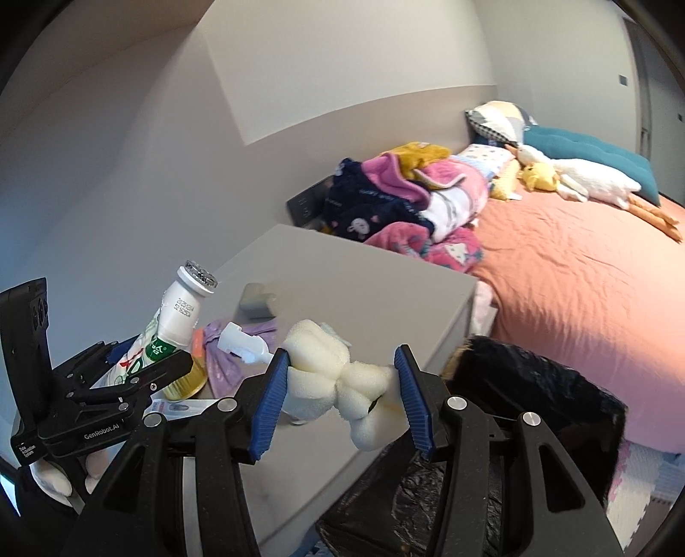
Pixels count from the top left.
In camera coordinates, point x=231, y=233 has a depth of 555 millimeters.
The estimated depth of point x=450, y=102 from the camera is 1063 millimeters.
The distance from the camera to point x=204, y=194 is 473 millimeters.
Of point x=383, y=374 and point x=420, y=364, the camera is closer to point x=383, y=374.
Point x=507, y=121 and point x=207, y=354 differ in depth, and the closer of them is point x=207, y=354.
